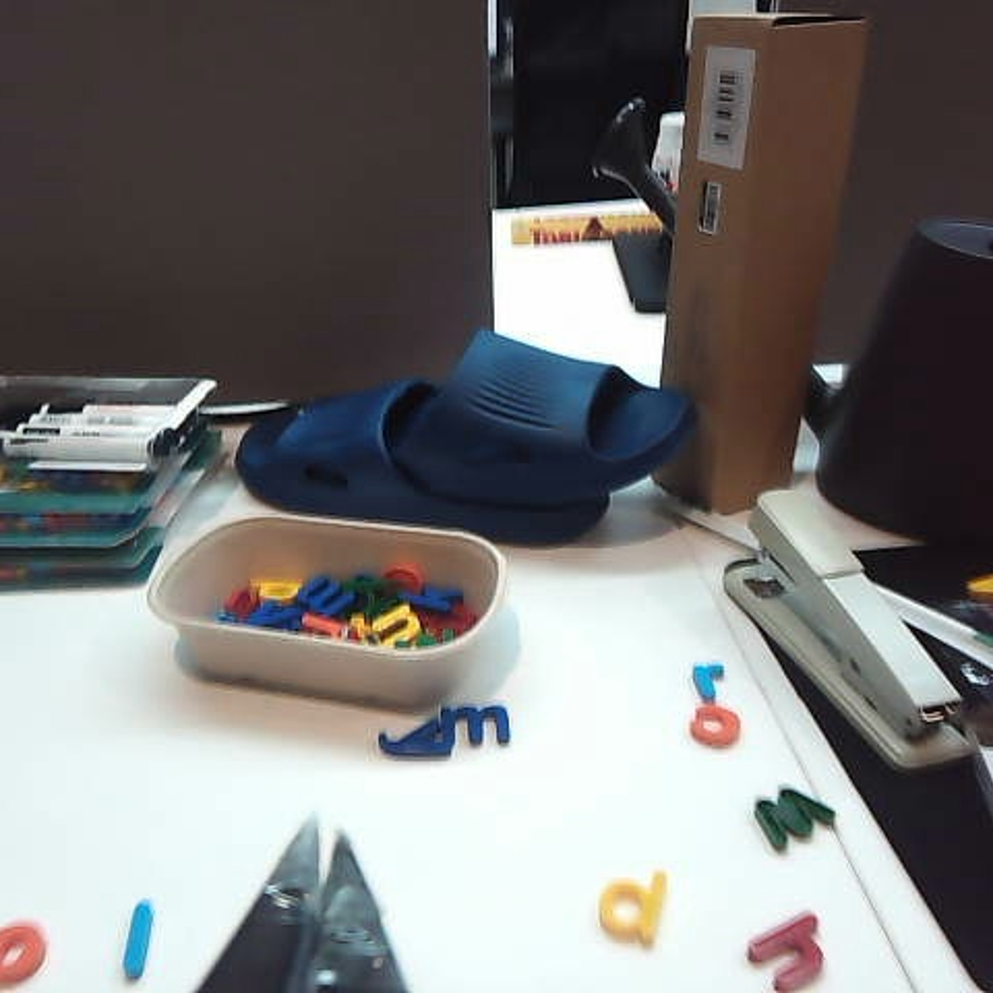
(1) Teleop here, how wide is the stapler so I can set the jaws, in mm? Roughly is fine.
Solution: 53 millimetres
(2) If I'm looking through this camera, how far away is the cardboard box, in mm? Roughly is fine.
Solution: 493 millimetres
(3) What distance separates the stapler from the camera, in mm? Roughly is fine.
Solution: 483 millimetres
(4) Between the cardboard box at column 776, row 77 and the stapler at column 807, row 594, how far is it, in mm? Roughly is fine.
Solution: 269 millimetres
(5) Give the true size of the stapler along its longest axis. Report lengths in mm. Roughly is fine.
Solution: 150 millimetres
